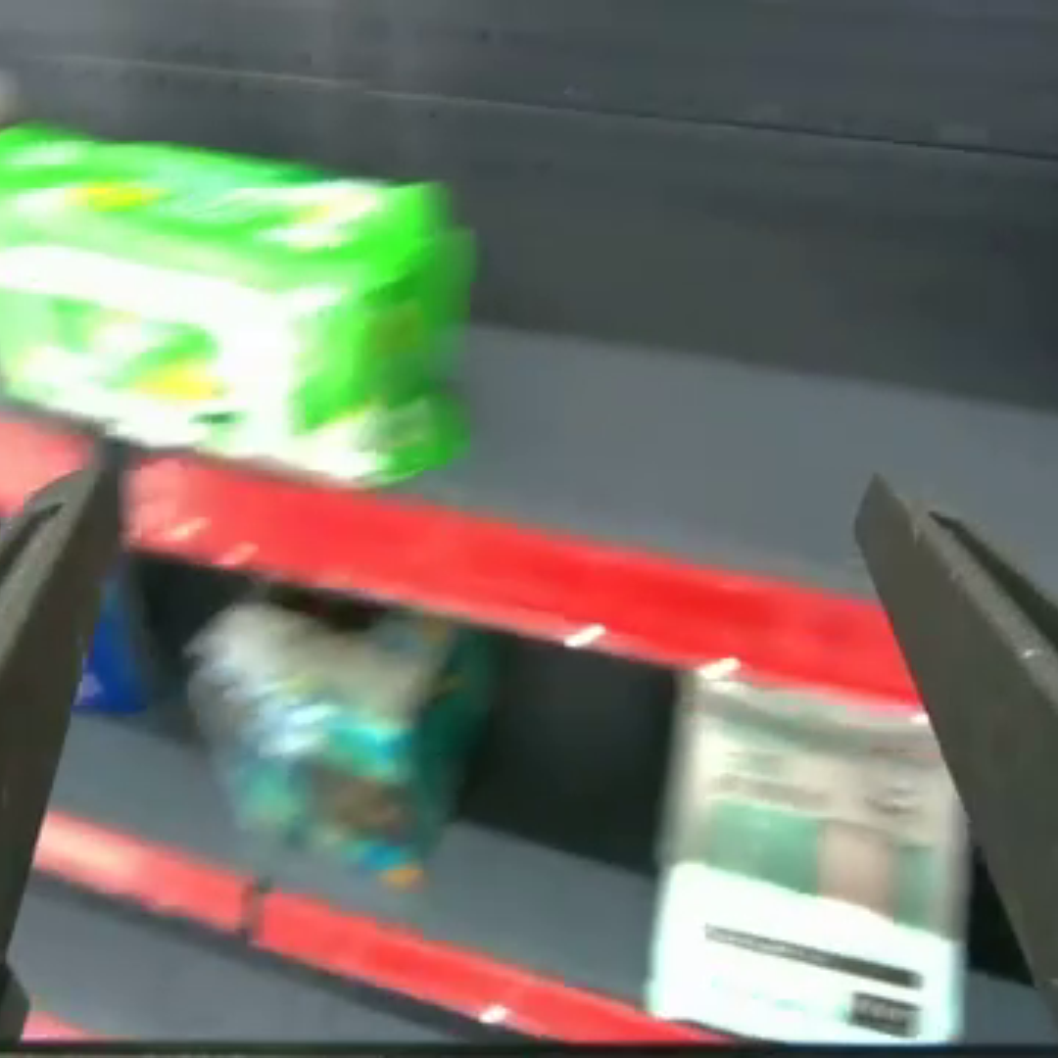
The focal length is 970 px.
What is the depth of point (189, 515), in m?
0.417
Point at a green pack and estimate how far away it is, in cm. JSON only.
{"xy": [218, 295], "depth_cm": 33.5}
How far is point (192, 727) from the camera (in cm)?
78.7
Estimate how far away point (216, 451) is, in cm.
38.8
